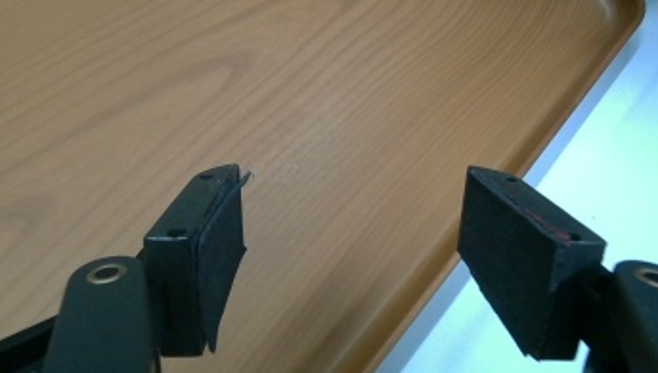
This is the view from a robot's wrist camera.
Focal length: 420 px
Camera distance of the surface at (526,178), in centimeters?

16.9 cm

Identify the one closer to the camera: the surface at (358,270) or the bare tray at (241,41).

the surface at (358,270)

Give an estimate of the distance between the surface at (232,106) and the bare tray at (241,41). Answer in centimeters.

3.7 cm

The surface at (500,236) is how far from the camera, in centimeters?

8.7 cm

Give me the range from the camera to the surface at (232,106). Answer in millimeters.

173 mm

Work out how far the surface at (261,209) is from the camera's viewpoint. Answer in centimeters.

15.4 cm

